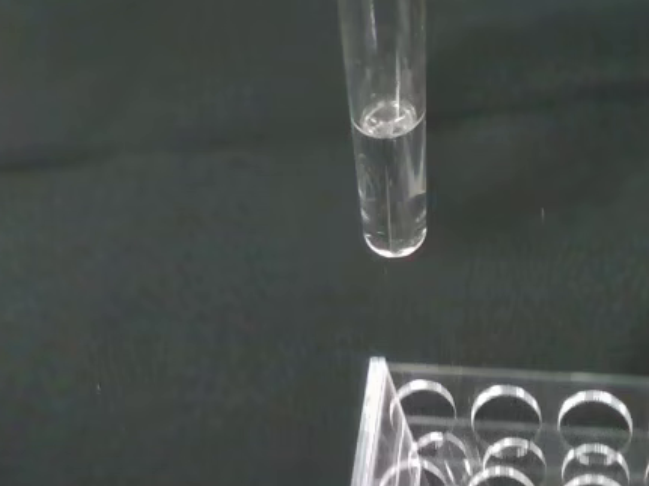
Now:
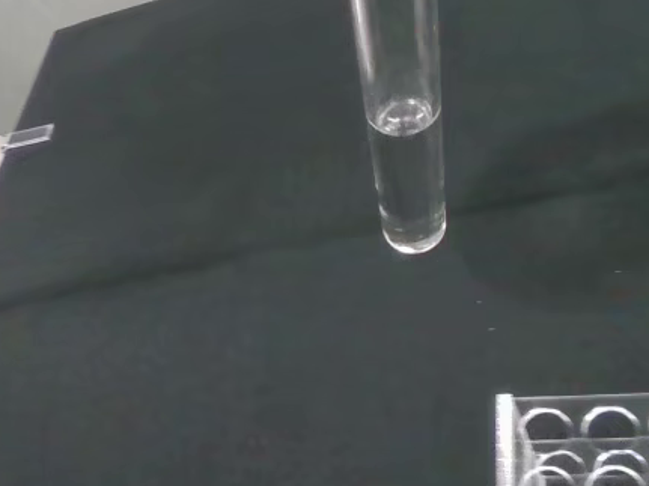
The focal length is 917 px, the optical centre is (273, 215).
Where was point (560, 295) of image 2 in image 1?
[472, 242]
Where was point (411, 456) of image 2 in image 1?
[264, 425]
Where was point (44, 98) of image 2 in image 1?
out of view
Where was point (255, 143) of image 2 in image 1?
[143, 26]
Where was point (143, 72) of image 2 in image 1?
out of view
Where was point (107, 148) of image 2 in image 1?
out of view
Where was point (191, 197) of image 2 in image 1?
[58, 84]
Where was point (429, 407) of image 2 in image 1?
[296, 364]
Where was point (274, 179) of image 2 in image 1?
[158, 71]
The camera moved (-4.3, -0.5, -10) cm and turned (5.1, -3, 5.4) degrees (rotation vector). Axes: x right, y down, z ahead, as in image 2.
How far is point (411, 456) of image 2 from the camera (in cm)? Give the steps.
Same point in image 1: (264, 425)
Lens distortion: small
Corrected for the turn = (264, 425) rotated by (-5.1, 3, -5.4) degrees = (337, 511)
Disparity in x = 337 - 411 = -74 px
Pixels from centre = 337 - 273 = 64 px
Depth = (focal length * move right - pixels from centre * move ahead) / disparity = (917 * (-4.3) - 64 * (-10)) / (-74) = (-3943.1 - (-640)) / (-74) = -3303.1 / (-74) = 44.6 cm
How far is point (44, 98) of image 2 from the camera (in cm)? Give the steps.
Same point in image 1: out of view, so can't triangulate
Estimated depth: about 80.8 cm
